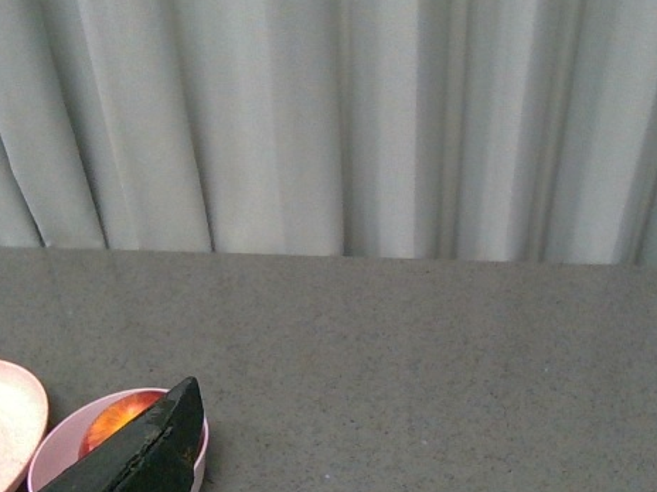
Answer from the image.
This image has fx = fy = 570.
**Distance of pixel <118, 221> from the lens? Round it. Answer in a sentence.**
The depth is 0.76 metres.

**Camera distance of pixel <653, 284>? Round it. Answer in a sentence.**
The camera is 0.65 metres from pixel <653, 284>.

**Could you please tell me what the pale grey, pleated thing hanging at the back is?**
It appears to be a curtain hanging in folds.

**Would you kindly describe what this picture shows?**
A red and yellow fruit sits in a pink bowl beside another pale pink dish on a speckled grey surface, with a dark gripper finger in front and a light grey curtain behind.

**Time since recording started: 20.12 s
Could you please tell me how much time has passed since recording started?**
20.12 seconds

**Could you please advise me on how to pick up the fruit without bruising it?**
Grip it gently around its sides and lift it slowly, without squeezing hard.

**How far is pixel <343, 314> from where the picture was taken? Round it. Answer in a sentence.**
The depth is 0.62 metres.

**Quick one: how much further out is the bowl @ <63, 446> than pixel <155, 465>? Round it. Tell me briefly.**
By about 0.34 metres.

